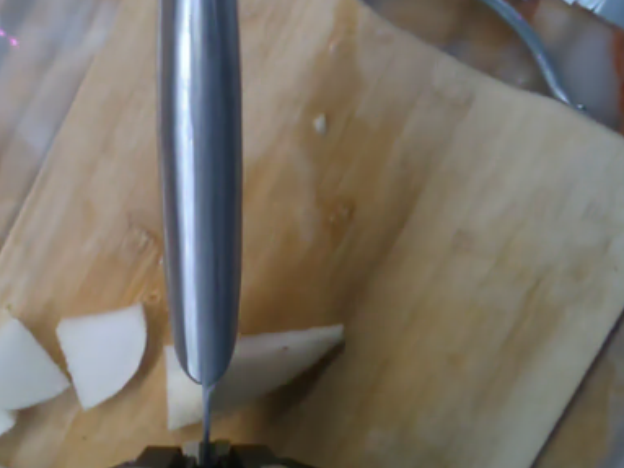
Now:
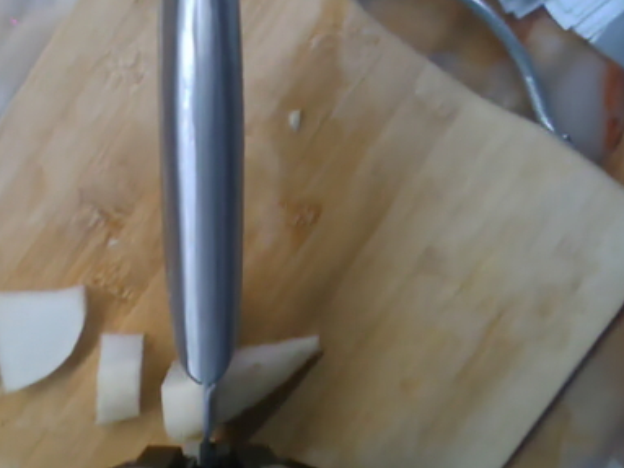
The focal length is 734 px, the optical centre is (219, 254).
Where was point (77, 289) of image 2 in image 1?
[136, 307]
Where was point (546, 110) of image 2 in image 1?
[559, 82]
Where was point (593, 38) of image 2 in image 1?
[597, 7]
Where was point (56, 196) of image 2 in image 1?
[106, 223]
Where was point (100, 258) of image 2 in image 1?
[153, 276]
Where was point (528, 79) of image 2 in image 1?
[538, 55]
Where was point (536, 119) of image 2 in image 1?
[550, 94]
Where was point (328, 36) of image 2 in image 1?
[343, 41]
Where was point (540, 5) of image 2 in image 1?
out of view
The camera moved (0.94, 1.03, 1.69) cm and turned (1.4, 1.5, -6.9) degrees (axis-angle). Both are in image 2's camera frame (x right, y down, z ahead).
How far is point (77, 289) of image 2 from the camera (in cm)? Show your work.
Match in image 1: (136, 307)
Lens distortion: small
With the camera's turn undone = (136, 307) rotated by (-1.4, -1.5, 6.9) degrees = (109, 314)
Disparity in x = 109 - 77 = 32 px
Pixels from centre = 109 - 219 = -110 px
Depth = (focal length * move right - pixels from centre * move ahead) / disparity = (734 * 0.94 - (-110) * 1.69) / 32 = (689.96 - (-185.9)) / 32 = 875.86 / 32 = 27.4 cm
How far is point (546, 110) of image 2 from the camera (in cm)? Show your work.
Match in image 1: (559, 82)
Lens distortion: small
With the camera's turn undone = (559, 82) rotated by (-1.4, -1.5, 6.9) degrees = (551, 143)
Disparity in y = 143 - 110 = 33 px
Pixels from centre = 143 - 254 = -111 px
Depth = (focal length * move down - pixels from centre * move ahead) / disparity = (734 * 1.03 - (-111) * 1.69) / 33 = (756.02 - (-187.59)) / 33 = 943.61 / 33 = 28.6 cm
